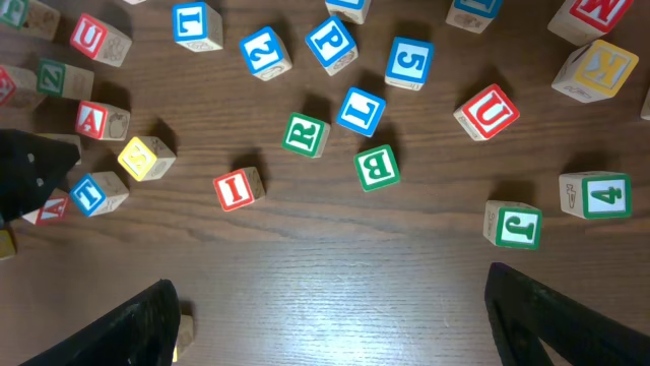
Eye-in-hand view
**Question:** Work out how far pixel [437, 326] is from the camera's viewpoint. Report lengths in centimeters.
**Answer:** Pixel [437, 326] sits about 28.9 centimeters away.

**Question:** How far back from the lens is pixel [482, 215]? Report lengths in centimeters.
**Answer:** About 27.3 centimeters.

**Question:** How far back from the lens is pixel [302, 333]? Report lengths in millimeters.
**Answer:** 312 millimeters or so.

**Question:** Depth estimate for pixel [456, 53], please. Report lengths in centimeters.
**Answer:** That's 26.5 centimeters.

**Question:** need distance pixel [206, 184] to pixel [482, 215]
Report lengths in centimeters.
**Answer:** That's roughly 24.9 centimeters.

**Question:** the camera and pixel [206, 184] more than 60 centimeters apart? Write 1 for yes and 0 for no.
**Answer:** 0

